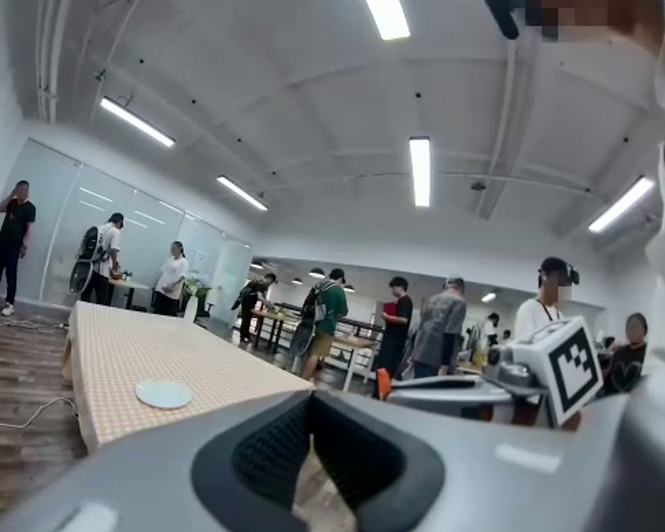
Find the distance between point <366, 185> and the camera. In metres, please. Format: JSON
Answer: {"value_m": 4.22}
Of the two, point <203, 333> and point <342, 169>, which one is farther back? Format: JSON
Answer: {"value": "point <342, 169>"}
Determine whether point <206, 217> is located at a distance greater than 8.8 meters from the camera. Format: JSON
Answer: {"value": false}
How far does the camera sit from point <457, 117>? In metres, please. Format: JSON
Answer: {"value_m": 2.22}
Work out how far point <364, 299> is from the camera's viewpoint. In metres, please. Format: JSON
Answer: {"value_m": 6.13}
How far does the camera sit from point <199, 390>? In metres, please. Format: JSON
Answer: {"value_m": 0.48}
